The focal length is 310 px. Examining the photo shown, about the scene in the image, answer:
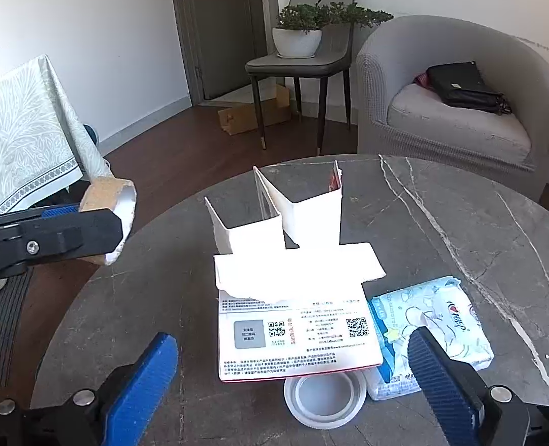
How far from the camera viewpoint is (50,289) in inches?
36.46

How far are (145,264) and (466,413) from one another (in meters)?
0.228

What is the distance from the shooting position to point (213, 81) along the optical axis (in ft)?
7.525

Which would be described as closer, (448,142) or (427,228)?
(427,228)

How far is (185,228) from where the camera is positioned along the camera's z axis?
0.255 meters

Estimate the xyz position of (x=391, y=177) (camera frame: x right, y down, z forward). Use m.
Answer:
(0.112, -0.045, 0.283)

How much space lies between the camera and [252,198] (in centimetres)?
27.7

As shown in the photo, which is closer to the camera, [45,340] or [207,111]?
[45,340]

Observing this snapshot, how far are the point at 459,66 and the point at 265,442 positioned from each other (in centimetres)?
138.9

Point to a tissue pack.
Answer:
(438,328)

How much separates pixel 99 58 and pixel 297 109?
4.299 ft

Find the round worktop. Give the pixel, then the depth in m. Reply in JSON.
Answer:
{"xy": [519, 308], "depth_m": 0.156}

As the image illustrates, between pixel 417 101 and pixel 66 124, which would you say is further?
pixel 417 101

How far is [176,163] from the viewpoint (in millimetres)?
1526

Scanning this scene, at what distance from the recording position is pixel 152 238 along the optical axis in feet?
0.820

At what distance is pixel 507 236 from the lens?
0.207 m

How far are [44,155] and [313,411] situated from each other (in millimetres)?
650

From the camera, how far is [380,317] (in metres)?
0.148

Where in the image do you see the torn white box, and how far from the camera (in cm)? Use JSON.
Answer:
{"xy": [292, 258], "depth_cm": 14.0}

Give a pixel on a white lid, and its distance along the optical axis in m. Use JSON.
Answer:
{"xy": [325, 401], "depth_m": 0.132}

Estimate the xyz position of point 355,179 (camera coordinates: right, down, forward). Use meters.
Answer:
(0.077, -0.042, 0.286)
